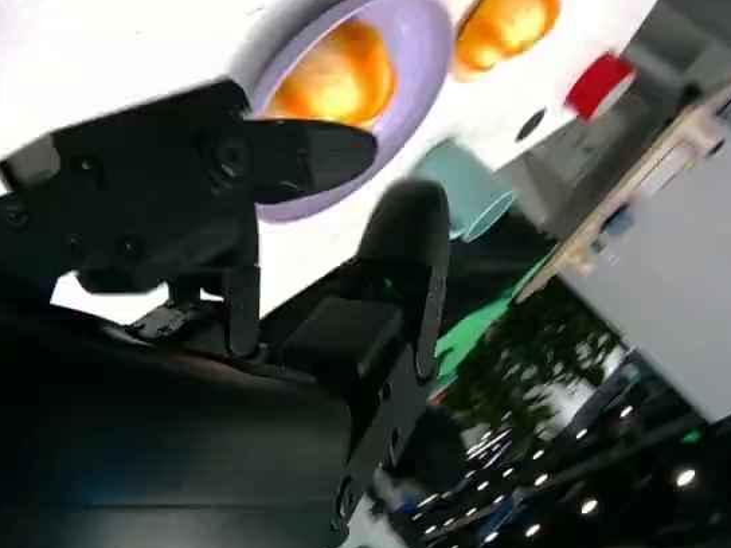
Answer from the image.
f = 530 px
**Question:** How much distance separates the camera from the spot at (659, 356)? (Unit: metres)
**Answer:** 2.68 metres

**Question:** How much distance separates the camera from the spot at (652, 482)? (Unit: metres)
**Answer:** 4.82 metres

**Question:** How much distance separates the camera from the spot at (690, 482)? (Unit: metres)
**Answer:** 4.53 metres

